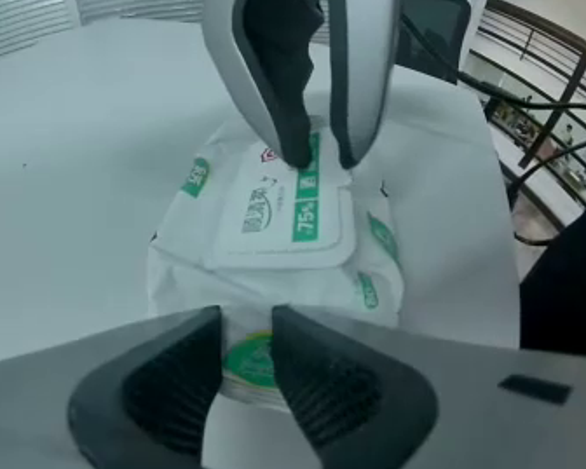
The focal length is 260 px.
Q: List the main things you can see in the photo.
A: I can see gripper jaws, a white table, a white and green pack, black cables and a railing in the background.
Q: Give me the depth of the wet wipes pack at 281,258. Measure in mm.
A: 130
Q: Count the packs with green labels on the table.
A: There is one pack with green labels on the table.
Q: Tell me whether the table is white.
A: Yes, the table is white.
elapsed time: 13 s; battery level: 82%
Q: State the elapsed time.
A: The elapsed time is 13 s.
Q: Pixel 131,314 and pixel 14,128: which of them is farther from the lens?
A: pixel 14,128
